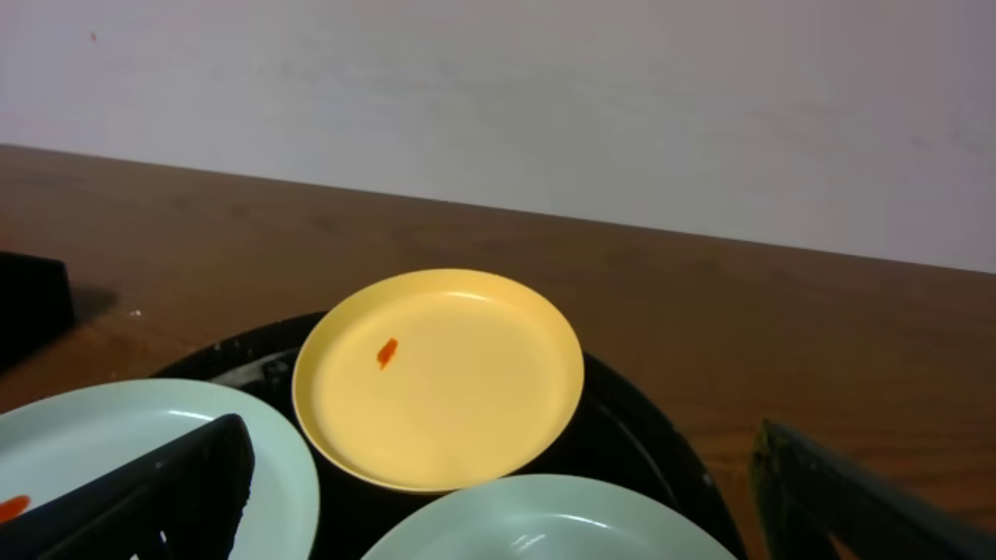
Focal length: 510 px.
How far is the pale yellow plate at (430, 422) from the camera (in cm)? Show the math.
Physical size ≈ 18.1 cm
Edge pixels: (293, 380), (582, 380)
Size in pixels = 582 − 293 = 289 px
Distance from the camera = focal length × physical size ÷ size in pixels = 510 × 18.1 ÷ 289 = 31.9 cm
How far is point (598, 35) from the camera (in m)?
0.512
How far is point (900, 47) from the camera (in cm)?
47.1
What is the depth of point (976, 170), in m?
0.507
